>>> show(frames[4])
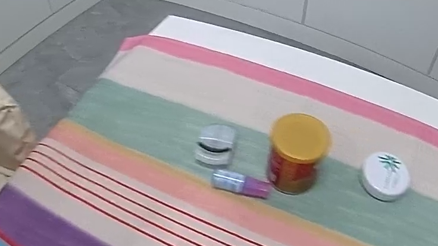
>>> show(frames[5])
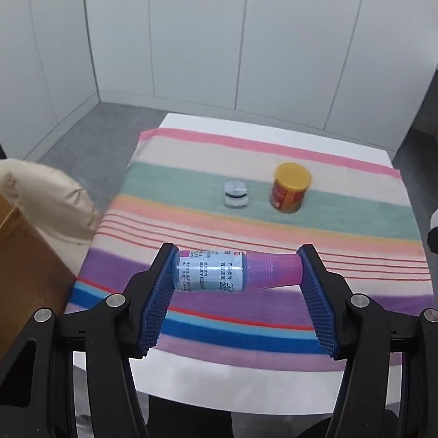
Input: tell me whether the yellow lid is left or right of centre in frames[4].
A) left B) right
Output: B)
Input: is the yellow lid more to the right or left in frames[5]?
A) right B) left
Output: A)
